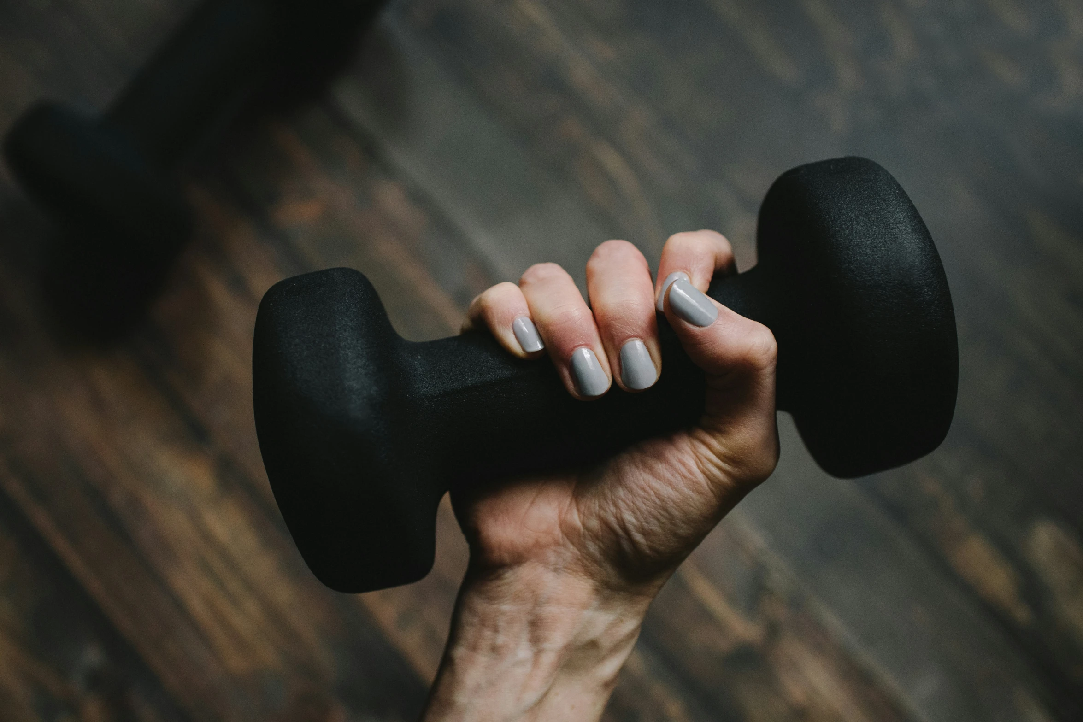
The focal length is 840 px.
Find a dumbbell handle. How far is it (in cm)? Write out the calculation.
Position in the image: (543, 402)
Endpoints: (416, 421), (783, 379)
Size in the image = √((783 - 416)² + (421 - 379)²) = 369 px
Actual size ≈ 10.5 cm
Depth = focal length × actual size / size in the image = 840 × 10.5 / 369 = 23.9 cm
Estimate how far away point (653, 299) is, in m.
0.239
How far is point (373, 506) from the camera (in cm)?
21.6
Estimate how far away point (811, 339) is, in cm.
22.9
